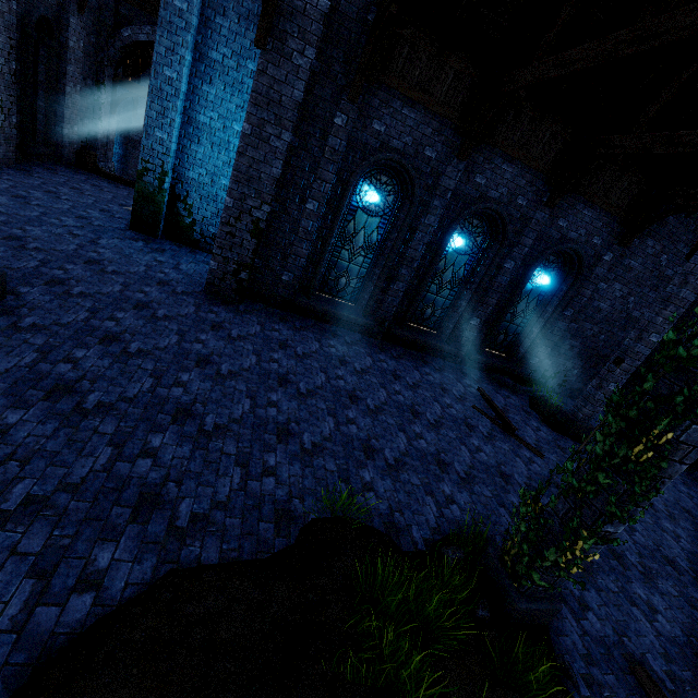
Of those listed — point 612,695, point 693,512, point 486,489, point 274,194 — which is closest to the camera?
point 612,695

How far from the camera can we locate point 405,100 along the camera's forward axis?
26.3ft

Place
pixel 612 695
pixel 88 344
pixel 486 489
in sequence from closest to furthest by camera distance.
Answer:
pixel 612 695, pixel 88 344, pixel 486 489

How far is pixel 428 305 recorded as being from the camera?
11094mm

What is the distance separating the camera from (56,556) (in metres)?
3.03

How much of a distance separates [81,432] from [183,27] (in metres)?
10.3

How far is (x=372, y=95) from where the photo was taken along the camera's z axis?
7.88 meters

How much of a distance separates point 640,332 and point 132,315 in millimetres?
12094

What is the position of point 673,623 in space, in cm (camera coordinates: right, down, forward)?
(487, 412, 524)

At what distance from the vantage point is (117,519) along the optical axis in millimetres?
3482

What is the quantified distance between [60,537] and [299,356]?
525 cm

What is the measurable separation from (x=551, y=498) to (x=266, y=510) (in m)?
3.30

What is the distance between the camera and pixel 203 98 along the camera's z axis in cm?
978

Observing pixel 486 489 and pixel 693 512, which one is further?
pixel 693 512

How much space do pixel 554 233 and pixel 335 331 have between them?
23.0ft

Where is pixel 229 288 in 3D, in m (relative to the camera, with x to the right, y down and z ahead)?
(-3.05, -1.55, 8.91)

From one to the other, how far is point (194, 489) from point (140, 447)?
0.89 meters

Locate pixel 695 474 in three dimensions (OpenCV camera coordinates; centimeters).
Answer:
(1143, 416, 1152)

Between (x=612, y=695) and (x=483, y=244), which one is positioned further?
(x=483, y=244)

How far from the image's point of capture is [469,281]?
35.5 ft

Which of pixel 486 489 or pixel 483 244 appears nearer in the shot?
pixel 486 489

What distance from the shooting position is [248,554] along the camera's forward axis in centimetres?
369

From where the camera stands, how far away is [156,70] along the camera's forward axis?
9.12 m
